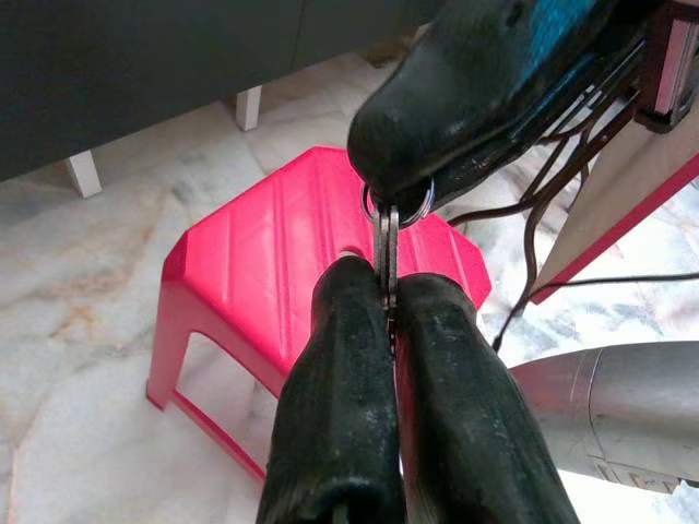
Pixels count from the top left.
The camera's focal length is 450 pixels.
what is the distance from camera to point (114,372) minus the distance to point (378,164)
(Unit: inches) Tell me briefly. Just about 25.9 inches.
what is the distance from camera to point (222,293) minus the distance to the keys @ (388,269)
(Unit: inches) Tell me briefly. Just about 11.8 inches.
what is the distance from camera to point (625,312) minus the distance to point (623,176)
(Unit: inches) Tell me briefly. Just about 17.2 inches.
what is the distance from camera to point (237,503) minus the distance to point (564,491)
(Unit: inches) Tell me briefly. Just about 24.9 inches.
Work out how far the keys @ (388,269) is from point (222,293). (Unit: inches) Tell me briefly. Roughly 12.8 inches.
